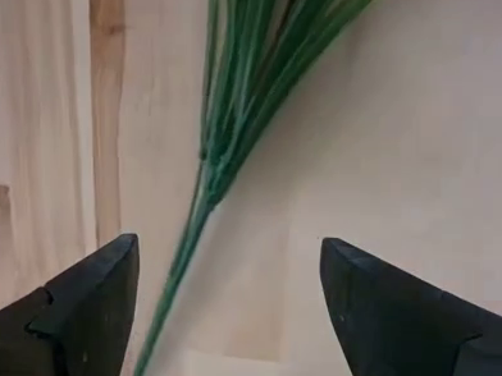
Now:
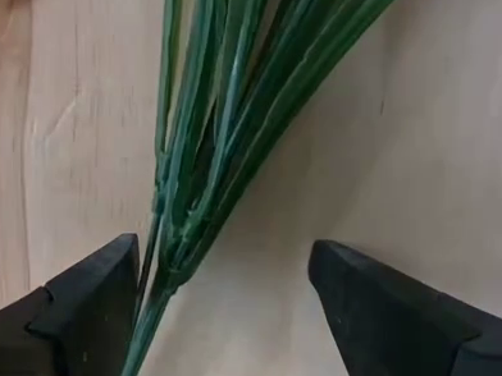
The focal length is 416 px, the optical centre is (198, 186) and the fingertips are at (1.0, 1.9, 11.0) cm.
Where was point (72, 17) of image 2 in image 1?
[148, 44]
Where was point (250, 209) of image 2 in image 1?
[261, 157]
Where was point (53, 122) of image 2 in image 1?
[136, 104]
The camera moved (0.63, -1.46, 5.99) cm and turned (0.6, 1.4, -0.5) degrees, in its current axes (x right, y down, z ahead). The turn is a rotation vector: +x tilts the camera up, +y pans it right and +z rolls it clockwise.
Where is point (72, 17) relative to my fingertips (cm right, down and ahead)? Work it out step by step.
Match in image 1: (148, 44)
Lens distortion: small
With the camera's turn undone = (148, 44) rotated by (-0.6, -1.4, 0.5) degrees = (139, 48)
Disparity in x = 139 − 72 = 67 px
Pixels from centre = 139 − 198 = -59 px
Depth = (focal length × move right − pixels from centre × move ahead) ÷ disparity = (416 × 0.63 − (-59) × 5.99) ÷ 67 = (262.08 − (-353.41)) ÷ 67 = 615.49 ÷ 67 = 9.2 cm
Right of the camera = (x − centre x) × depth ÷ focal length = (72 − 198) × 9.2 ÷ 416 = -2.8 cm
Down from the camera = (y − centre y) × depth ÷ focal length = (17 − 186) × 9.2 ÷ 416 = -3.7 cm
From the fingertips = (right, down, depth) − fingertips = (-2.8, -3.7, 9.2) − (1.0, 1.9, 11.0) = (-3.8, -5.6, -1.8) cm
Is that point where the fingertips would close? no
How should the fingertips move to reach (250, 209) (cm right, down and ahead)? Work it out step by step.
Match in image 1: (261, 157)
Lens distortion: small
With the camera's turn undone = (261, 157) rotated by (-0.6, -1.4, 0.5) degrees = (251, 162)
Disparity in y = 162 − 209 = -47 px
Pixels from centre = 162 − 186 = -24 px
Depth = (focal length × move down − pixels from centre × move ahead) ÷ disparity = (416 × (-1.46) − (-24) × 5.99) ÷ (-47) = (-607.36 − (-143.76)) ÷ (-47) = -463.6 ÷ (-47) = 9.9 cm
Right of the camera = (x − centre x) × depth ÷ focal length = (250 − 198) × 9.9 ÷ 416 = 1.2 cm
Down from the camera = (y − centre y) × depth ÷ focal length = (209 − 186) × 9.9 ÷ 416 = 0.5 cm
From the fingertips = (right, down, depth) − fingertips = (1.2, 0.5, 9.9) − (1.0, 1.9, 11.0) = (0.2, -1.4, -1.1) cm
Is that point where the fingertips would close? maybe
